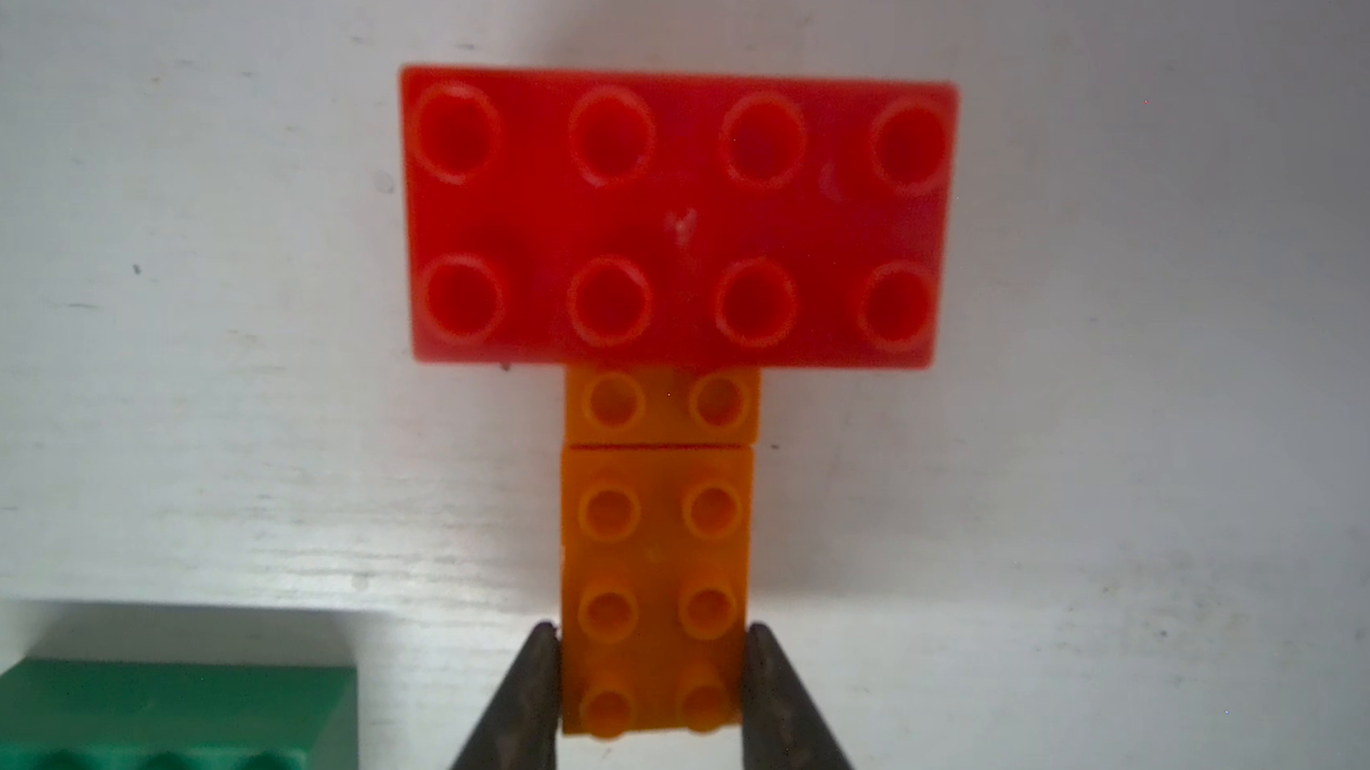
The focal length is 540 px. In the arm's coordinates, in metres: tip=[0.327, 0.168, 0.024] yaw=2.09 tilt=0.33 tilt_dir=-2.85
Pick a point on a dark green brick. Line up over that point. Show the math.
Dark green brick: pixel (133, 727)
Where the gripper would land: (644, 653)
Gap right in the image ≈ -0.088 m
Gap up in the image ≈ -0.012 m
Image right, in the arm's axes = (cos(yaw), sin(yaw)) = (cos(2.09), sin(2.09)) = (-0.496, 0.868)
Image up, in the arm's axes = (-sin(yaw), cos(yaw)) = (-0.868, -0.496)
Move = gap right × image right + gap up × image up = -0.088 × (-0.496, 0.868) + (-0.012) × (-0.868, -0.496) = (0.054, -0.070) m
Target = tip + move = (0.327, 0.168) + (0.054, -0.070) = (0.381, 0.098) m
Length of the move = √(0.054² + (-0.070)²) = 0.088 m
Lined up before the move (within 0.02 m)? 0.088 ≥ 0.02, so no
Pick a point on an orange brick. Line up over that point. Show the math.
Orange brick: pixel (655, 535)
Where the gripper would land: (644, 653)
Gap right in the image ≈ 0.001 m
Gap up in the image ≈ 0.024 m
Image right, in the arm's axes = (cos(yaw), sin(yaw)) = (cos(2.09), sin(2.09)) = (-0.496, 0.868)
Image up, in the arm's axes = (-sin(yaw), cos(yaw)) = (-0.868, -0.496)
Move = gap right × image right + gap up × image up = 0.001 × (-0.496, 0.868) + 0.024 × (-0.868, -0.496) = (-0.021, -0.011) m
Target = tip + move = (0.327, 0.168) + (-0.021, -0.011) = (0.306, 0.157) m
Length of the move = √((-0.021)² + (-0.011)²) = 0.024 m
Lined up before the move (within 0.02 m)? 0.024 ≥ 0.02, so no
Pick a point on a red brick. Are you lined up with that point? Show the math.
Red brick: pixel (679, 216)
Where the gripper would land: (644, 653)
Gap right in the image ≈ 0.001 m
Gap up in the image ≈ 0.068 m
Image right, in the arm's axes = (cos(yaw), sin(yaw)) = (cos(2.09), sin(2.09)) = (-0.496, 0.868)
Image up, in the arm's axes = (-sin(yaw), cos(yaw)) = (-0.868, -0.496)
Move = gap right × image right + gap up × image up = 0.001 × (-0.496, 0.868) + 0.068 × (-0.868, -0.496) = (-0.060, -0.033) m
Target = tip + move = (0.327, 0.168) + (-0.060, -0.033) = (0.267, 0.135) m
Length of the move = √((-0.060)² + (-0.033)²) = 0.068 m
Lined up (within 0.02 m)? 0.068 ≥ 0.02, so no
